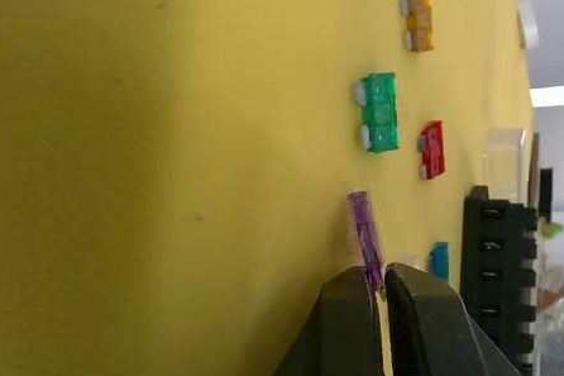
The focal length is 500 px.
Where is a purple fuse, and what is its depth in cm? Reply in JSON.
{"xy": [358, 200], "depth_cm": 11.5}
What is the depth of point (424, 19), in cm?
15.7
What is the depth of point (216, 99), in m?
0.073
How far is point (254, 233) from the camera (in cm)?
8.3
